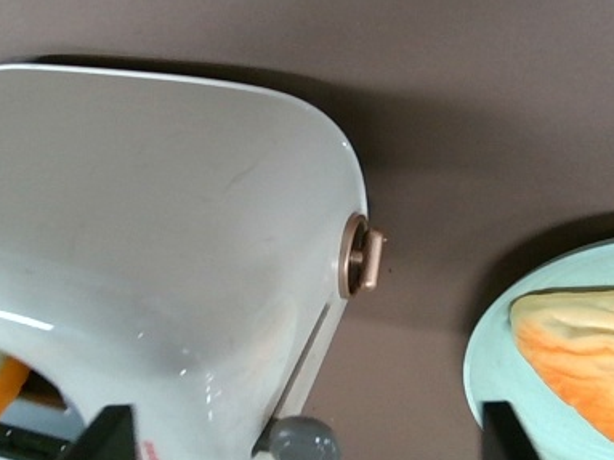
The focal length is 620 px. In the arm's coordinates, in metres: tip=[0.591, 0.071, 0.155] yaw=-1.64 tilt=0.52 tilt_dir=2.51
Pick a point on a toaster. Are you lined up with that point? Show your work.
Toaster: pixel (106, 238)
Where the gripper would land: (431, 124)
Offset right in the picture: about -0.078 m
Offset up in the picture: about 0.015 m, ignoring height (the point only appears below the landing spot because of the viewpoint)
Picture right, in the arm's axes = (cos(yaw), sin(yaw)) = (cos(-1.64), sin(-1.64)) = (-0.069, -0.998)
Picture up, in the arm's axes = (-sin(yaw), cos(yaw)) = (0.998, -0.069)
Move = offset right * picture right + offset up * picture up = -0.078 * (-0.069, -0.998) + 0.015 * (0.998, -0.069) = (0.020, 0.077) m
New position = tip + move = (0.591, 0.071) + (0.020, 0.077) = (0.611, 0.148) m
Distance to move = sqrt(0.020^2 + 0.077^2) = 0.080 m
Lined up (within 0.02 m)? 0.080 >= 0.02, so no
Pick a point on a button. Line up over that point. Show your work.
Button: pixel (307, 446)
Where the gripper would land: (431, 124)
Offset right in the picture: about -0.012 m
Offset up in the picture: about -0.045 m
Picture right, in the arm's axes = (cos(yaw), sin(yaw)) = (cos(-1.64), sin(-1.64)) = (-0.069, -0.998)
Picture up, in the arm's axes = (-sin(yaw), cos(yaw)) = (0.998, -0.069)
Move = offset right * picture right + offset up * picture up = -0.012 * (-0.069, -0.998) + (-0.045) * (0.998, -0.069) = (-0.044, 0.015) m
New position = tip + move = (0.591, 0.071) + (-0.044, 0.015) = (0.547, 0.086) m
Distance to move = sqrt((-0.044)^2 + 0.015^2) = 0.046 m
Already lined up (within 0.02 m)? 0.046 >= 0.02, so no
